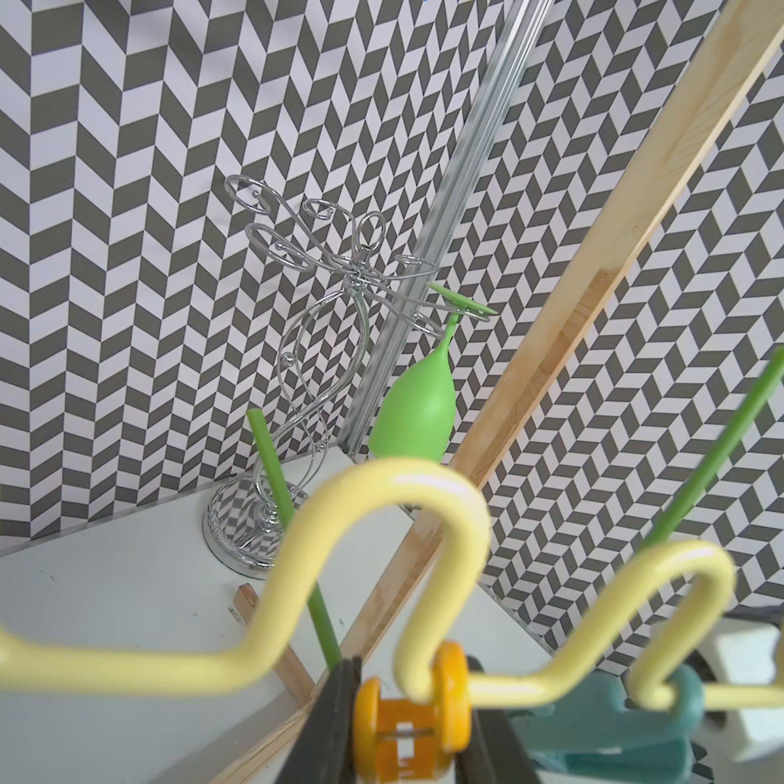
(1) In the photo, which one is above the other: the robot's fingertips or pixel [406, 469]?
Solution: Pixel [406, 469]
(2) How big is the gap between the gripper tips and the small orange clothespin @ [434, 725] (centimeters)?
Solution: Approx. 2.2 cm
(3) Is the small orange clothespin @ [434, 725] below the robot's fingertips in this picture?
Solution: Yes
